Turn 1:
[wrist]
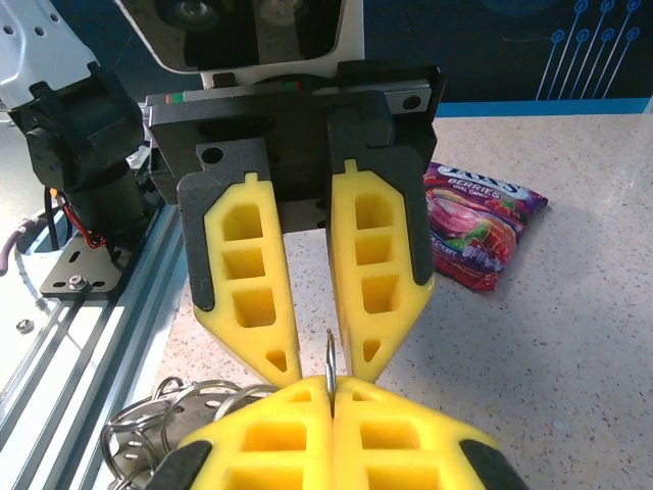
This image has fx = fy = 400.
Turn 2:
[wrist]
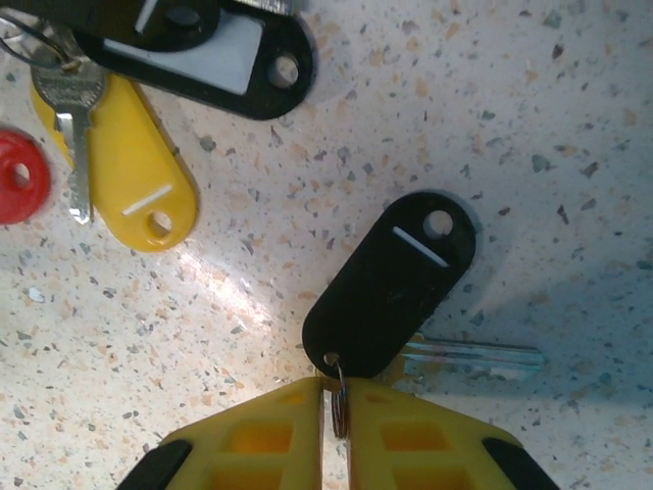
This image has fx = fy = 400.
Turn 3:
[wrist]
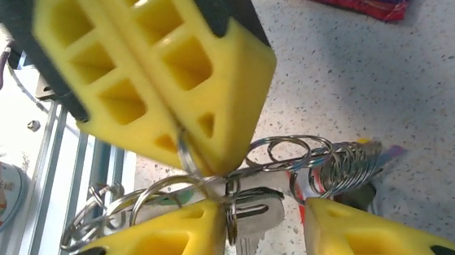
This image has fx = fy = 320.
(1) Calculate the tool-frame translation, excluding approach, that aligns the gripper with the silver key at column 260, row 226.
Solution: Left 0.001 m, then down 0.014 m.
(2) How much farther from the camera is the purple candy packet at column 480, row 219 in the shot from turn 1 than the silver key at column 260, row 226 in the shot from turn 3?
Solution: 0.266 m.
